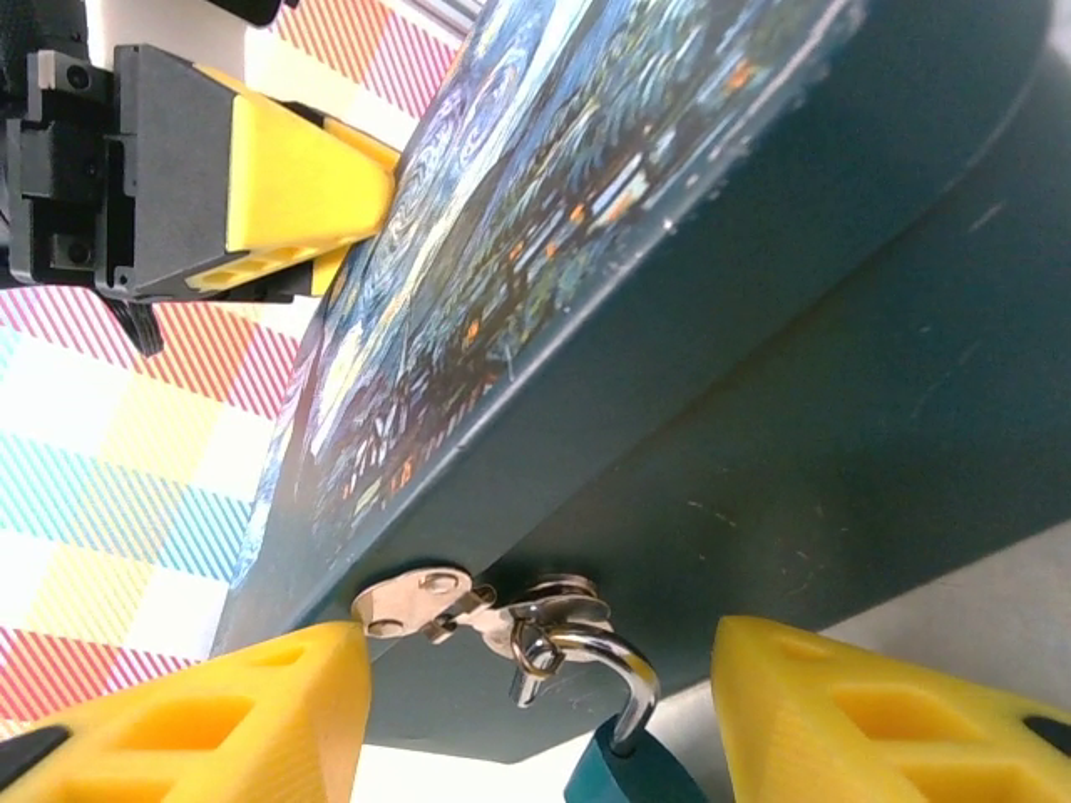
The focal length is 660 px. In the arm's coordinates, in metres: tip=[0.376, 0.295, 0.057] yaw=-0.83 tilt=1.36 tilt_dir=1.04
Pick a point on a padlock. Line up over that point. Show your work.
Padlock: pixel (623, 768)
Going straight down, the gripper lands at: (538, 651)
Gap right in the image ≈ -0.015 m, ignoring height (the point only appears right of the landing spot because of the viewpoint)
Gap up in the image ≈ -0.008 m
Image right, in the arm's axes = (cos(yaw), sin(yaw)) = (cos(-0.83), sin(-0.83)) = (0.675, -0.738)
Image up, in the arm's axes = (-sin(yaw), cos(yaw)) = (0.738, 0.675)
Move = gap right * image right + gap up * image up = -0.015 * (0.675, -0.738) + (-0.008) * (0.738, 0.675) = (-0.016, 0.006) m
Target = tip + move = (0.376, 0.295) + (-0.016, 0.006) = (0.360, 0.301) m
Distance to move = sqrt((-0.016)^2 + 0.006^2) = 0.017 m
Lined up before moving (within 0.02 m)? 0.017 < 0.02, so yes
